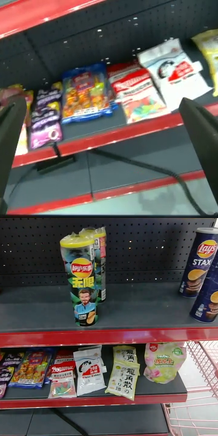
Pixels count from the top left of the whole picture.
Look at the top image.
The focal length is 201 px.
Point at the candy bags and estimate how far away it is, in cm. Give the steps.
Position in the image: (83, 94)
Edges: (61, 99), (111, 87)
Size in pixels = √((111 - 61)² + (99 - 87)²) = 51 px
Physical size ≈ 17.0 cm
Depth = focal length · physical size / size in pixels = 201 · 17.0 / 51 = 67.0 cm
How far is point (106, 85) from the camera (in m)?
0.660
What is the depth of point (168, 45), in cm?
63.9
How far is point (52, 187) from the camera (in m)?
0.926
